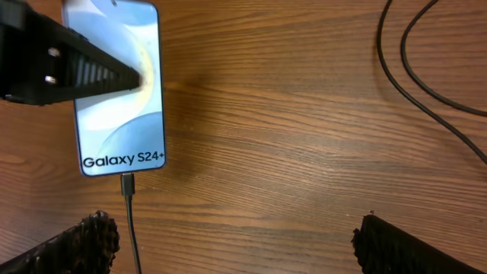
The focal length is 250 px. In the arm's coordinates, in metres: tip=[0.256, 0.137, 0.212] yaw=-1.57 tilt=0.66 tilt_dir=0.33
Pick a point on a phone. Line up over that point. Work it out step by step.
Phone: at (119, 116)
Spot straight below the gripper: (285, 196)
Gap right in the picture: about -0.135 m
Gap up in the picture: about 0.074 m
Picture right, in the arm's axes = (cos(yaw), sin(yaw)) = (cos(-1.57), sin(-1.57)) = (0.001, -1.000)
Picture up, in the arm's axes = (-sin(yaw), cos(yaw)) = (1.000, 0.001)
Move = gap right * picture right + gap up * picture up = -0.135 * (0.001, -1.000) + 0.074 * (1.000, 0.001) = (0.074, 0.135) m
Goal = tip + move = (0.256, 0.137) + (0.074, 0.135) = (0.330, 0.272) m
Distance to move = sqrt(0.074^2 + 0.135^2) = 0.154 m
Lined up before moving (within 0.02 m)? 0.154 >= 0.02, so no
